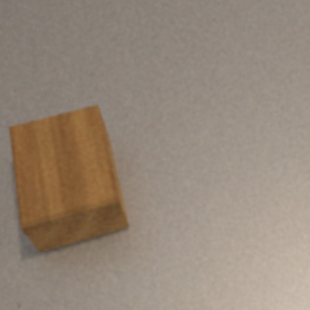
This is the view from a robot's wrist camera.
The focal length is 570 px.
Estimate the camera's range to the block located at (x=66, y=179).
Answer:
Around 0.219 meters.
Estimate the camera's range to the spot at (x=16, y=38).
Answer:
Around 0.293 meters.
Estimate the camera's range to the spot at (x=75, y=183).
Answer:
Around 0.217 meters.
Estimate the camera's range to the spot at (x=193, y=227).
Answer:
Around 0.230 meters.
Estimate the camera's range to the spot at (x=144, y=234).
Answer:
Around 0.232 meters.
